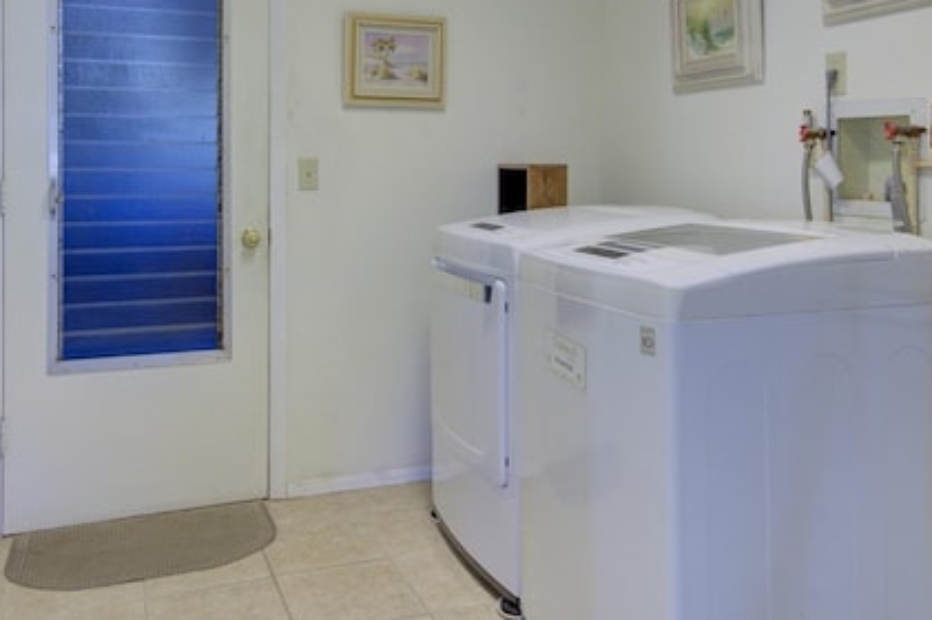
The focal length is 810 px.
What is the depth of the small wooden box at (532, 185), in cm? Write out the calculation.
Edge pixels: (497, 188), (568, 188)
Real span ≈ 24.6 cm
Span in the image = 568 − 497 = 71 px
Distance = focal length × real span ÷ span in the image = 810 × 24.6 ÷ 71 = 280.6 cm
